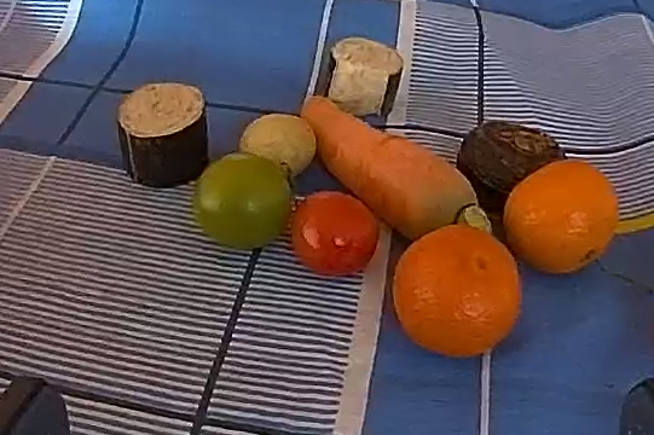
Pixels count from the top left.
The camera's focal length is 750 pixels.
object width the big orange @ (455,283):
0.038 metres.
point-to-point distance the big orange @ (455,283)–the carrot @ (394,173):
0.057 metres.
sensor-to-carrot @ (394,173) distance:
0.260 metres.
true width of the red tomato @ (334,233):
0.029 metres.
